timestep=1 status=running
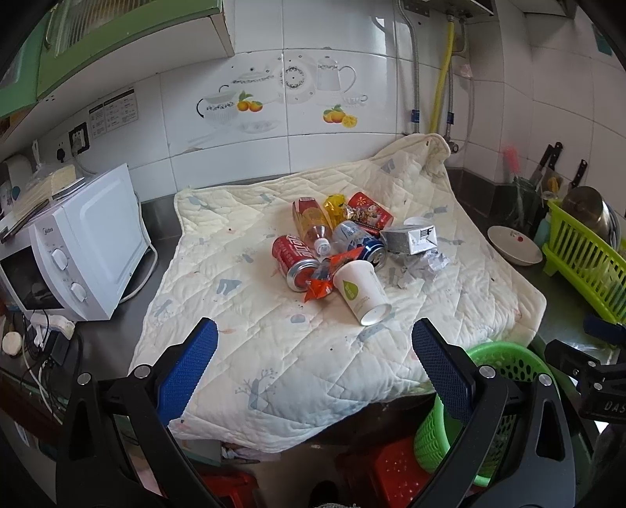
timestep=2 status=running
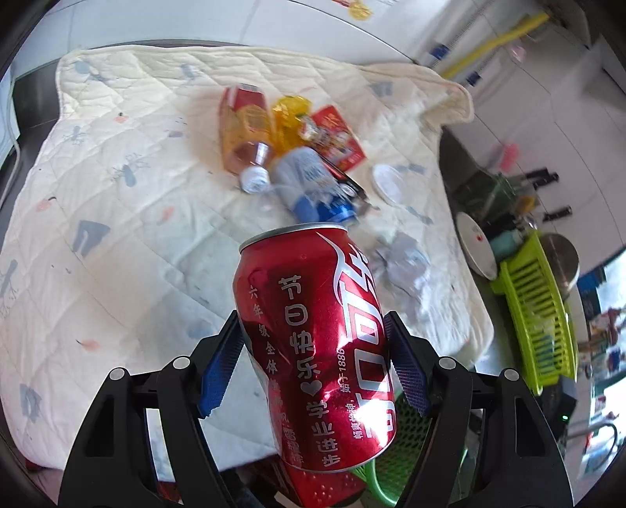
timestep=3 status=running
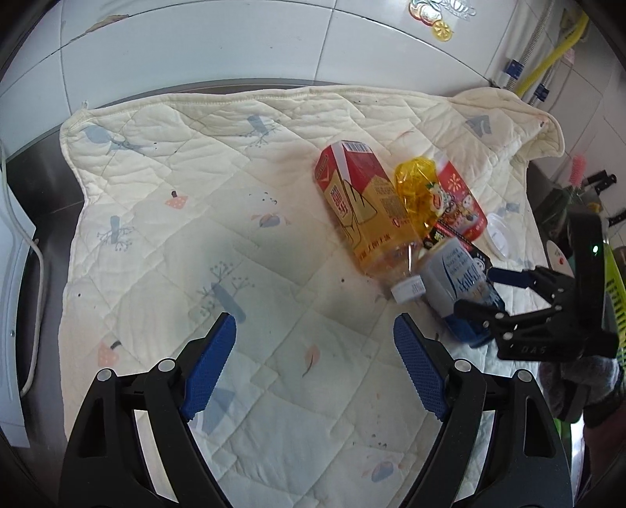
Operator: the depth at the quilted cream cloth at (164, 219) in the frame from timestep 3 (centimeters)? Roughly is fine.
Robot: 22cm
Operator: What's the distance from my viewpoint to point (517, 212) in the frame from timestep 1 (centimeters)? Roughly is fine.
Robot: 60cm
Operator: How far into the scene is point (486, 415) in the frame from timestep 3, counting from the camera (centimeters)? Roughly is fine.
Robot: 17cm
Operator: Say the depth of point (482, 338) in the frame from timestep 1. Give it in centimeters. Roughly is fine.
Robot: 31cm
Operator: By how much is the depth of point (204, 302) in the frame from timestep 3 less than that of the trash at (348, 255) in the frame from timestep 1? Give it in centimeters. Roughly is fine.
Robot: 17cm
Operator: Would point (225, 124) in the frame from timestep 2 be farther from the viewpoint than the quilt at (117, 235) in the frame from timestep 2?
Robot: Yes
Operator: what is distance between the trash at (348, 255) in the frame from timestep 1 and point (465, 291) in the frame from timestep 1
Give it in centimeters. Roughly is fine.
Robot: 25cm
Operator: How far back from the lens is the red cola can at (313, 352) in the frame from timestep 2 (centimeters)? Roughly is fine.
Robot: 8cm
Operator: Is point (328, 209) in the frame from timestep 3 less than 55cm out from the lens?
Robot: Yes
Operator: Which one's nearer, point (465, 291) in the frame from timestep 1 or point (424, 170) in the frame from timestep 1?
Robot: Point (465, 291) in the frame from timestep 1
